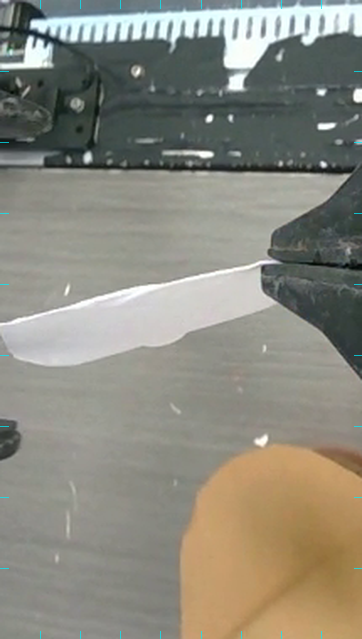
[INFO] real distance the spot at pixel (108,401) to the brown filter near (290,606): 23.7 centimeters
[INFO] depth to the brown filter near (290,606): 34.0 centimeters
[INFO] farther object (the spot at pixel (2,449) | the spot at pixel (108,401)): The spot at pixel (108,401)
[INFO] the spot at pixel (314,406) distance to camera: 50.1 centimeters
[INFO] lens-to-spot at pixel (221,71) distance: 54.6 centimeters
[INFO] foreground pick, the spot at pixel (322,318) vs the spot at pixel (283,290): The spot at pixel (322,318)
